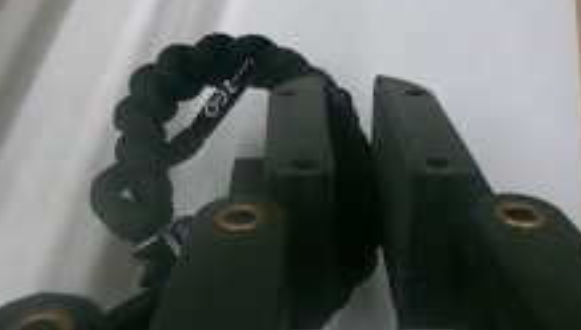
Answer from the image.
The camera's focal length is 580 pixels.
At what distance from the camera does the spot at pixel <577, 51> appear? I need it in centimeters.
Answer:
13.8 cm
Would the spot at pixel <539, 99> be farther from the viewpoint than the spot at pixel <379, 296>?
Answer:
Yes
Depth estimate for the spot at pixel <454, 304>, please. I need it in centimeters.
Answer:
8.4 cm
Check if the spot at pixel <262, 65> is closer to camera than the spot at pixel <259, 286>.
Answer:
No
